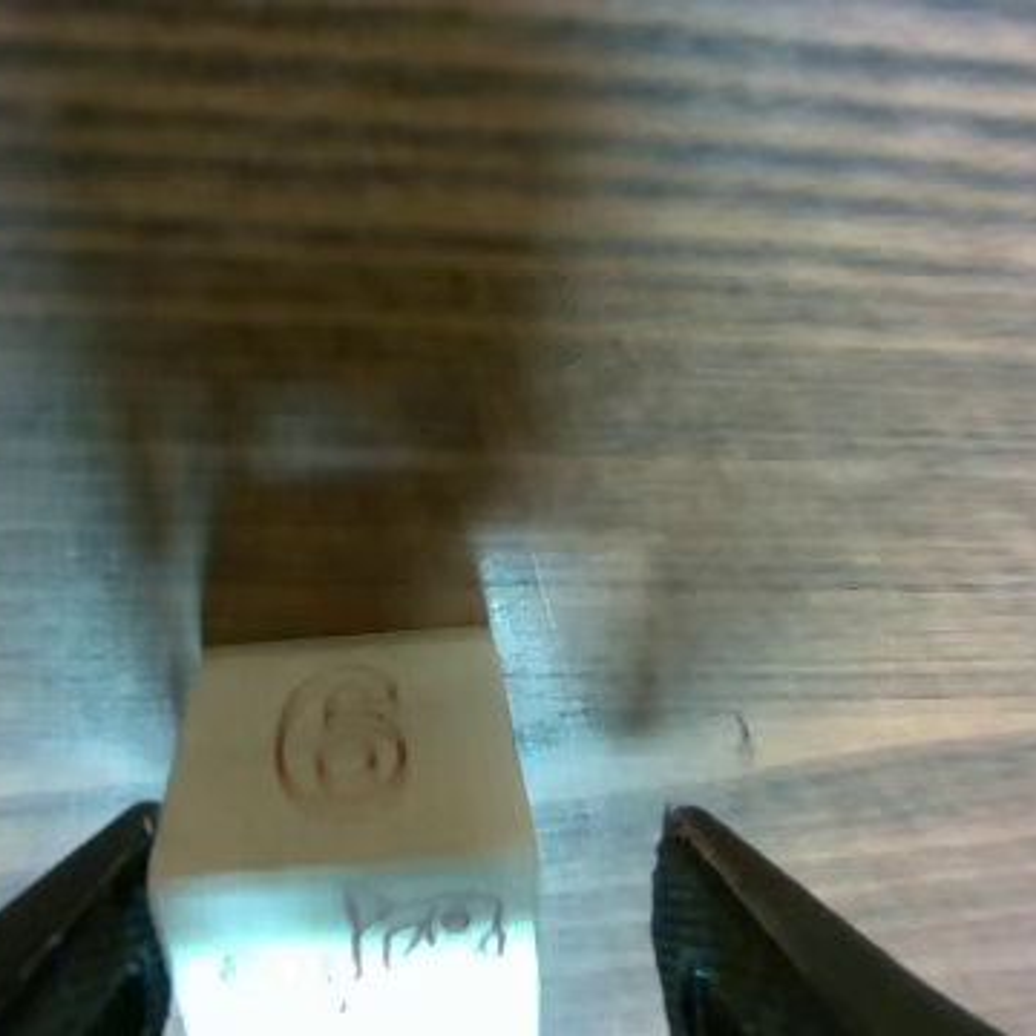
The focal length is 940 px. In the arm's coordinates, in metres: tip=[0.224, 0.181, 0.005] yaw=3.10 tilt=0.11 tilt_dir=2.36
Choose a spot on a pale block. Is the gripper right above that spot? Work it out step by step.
Pale block: at (346, 833)
Where the gripper would land: (409, 857)
Gap right in the image ~ -0.006 m
Gap up in the image ~ 0.016 m
Image right, in the arm's axes = (cos(yaw), sin(yaw)) = (cos(3.10), sin(3.10)) = (-0.999, 0.042)
Image up, in the arm's axes = (-sin(yaw), cos(yaw)) = (-0.042, -0.999)
Move = gap right * image right + gap up * image up = -0.006 * (-0.999, 0.042) + 0.016 * (-0.042, -0.999) = (0.005, -0.016) m
New position = tip + move = (0.224, 0.181) + (0.005, -0.016) = (0.229, 0.165) m
Length of the move = sqrt(0.005**2 + (-0.016)**2) = 0.017 m
Lined up (within 0.02 m)? 0.017 < 0.02, so yes
